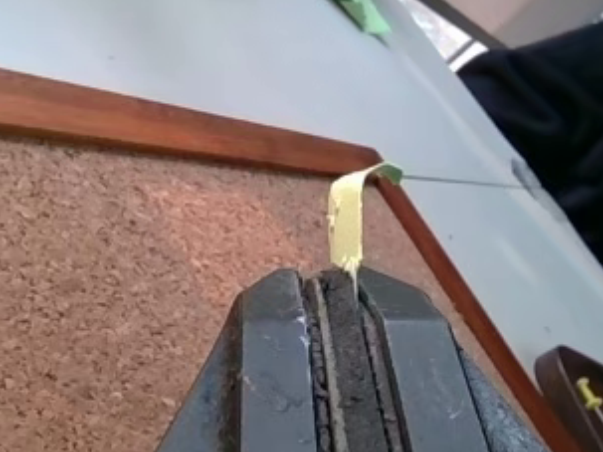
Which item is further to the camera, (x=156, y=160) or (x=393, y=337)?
(x=156, y=160)

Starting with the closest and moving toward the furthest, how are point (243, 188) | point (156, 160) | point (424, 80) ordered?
point (156, 160), point (243, 188), point (424, 80)

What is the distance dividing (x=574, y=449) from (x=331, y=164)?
5.58 inches

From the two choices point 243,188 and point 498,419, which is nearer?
point 498,419

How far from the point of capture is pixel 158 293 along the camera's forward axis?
0.562 ft

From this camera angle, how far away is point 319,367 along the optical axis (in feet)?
0.235

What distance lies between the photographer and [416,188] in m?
0.384

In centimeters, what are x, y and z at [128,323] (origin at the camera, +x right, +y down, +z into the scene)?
(-3.6, 2.0, 15.8)

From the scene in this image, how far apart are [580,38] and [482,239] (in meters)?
0.542

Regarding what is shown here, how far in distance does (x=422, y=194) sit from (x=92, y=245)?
24.8 centimetres

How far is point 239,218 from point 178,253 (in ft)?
0.120

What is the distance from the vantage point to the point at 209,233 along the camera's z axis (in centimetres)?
20.2

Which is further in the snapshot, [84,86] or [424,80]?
[424,80]

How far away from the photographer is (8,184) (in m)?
0.156

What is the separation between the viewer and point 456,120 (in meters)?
0.561

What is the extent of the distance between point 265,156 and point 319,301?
0.573ft

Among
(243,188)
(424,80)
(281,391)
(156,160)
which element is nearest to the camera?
(281,391)

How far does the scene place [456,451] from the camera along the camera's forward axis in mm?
65

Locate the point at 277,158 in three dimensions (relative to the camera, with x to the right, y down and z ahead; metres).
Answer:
(-0.008, -0.022, 0.261)

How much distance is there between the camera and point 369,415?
6.6cm

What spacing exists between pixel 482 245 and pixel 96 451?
0.307m

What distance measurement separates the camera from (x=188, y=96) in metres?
0.255

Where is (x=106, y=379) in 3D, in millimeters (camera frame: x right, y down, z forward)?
(-37, 29, 144)
